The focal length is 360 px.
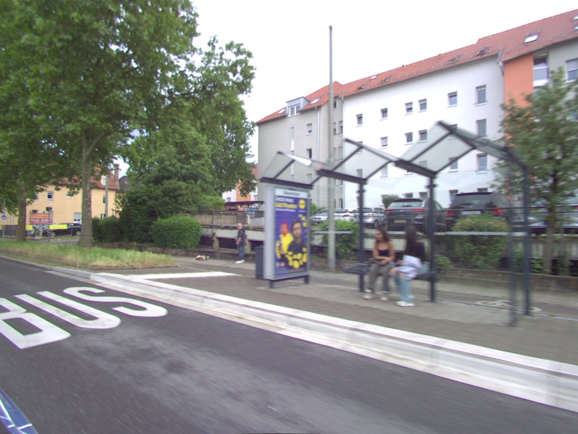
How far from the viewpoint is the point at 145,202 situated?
23.0 meters

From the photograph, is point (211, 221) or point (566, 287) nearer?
point (566, 287)

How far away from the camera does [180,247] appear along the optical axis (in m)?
19.2

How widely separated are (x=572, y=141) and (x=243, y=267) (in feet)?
35.0

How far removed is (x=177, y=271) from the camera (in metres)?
11.3

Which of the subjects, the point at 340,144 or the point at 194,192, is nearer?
the point at 194,192

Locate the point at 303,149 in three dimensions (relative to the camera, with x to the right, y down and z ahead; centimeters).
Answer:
(154, -714, 3944)

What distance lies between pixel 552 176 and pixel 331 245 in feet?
21.1

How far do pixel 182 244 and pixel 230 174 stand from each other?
24508mm

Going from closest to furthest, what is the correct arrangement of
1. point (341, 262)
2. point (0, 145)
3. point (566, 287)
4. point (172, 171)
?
point (566, 287) → point (341, 262) → point (0, 145) → point (172, 171)

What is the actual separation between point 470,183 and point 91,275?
28.3 meters

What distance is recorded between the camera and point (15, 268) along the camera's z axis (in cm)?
1231

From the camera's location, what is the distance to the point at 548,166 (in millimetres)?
8948

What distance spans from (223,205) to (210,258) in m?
8.77

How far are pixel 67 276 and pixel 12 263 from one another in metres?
5.83

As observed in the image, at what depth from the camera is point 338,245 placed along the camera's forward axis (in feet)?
42.4

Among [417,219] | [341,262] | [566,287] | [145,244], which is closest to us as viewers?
[566,287]

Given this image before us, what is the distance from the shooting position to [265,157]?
43.1m

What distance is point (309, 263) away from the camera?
864 centimetres

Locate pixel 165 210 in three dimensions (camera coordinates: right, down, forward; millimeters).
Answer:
(-7563, -401, 21817)

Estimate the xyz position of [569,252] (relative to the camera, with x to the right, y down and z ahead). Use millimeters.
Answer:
(7439, 916, 9735)

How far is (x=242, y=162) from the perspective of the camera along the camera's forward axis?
39.9 metres

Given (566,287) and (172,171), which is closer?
(566,287)
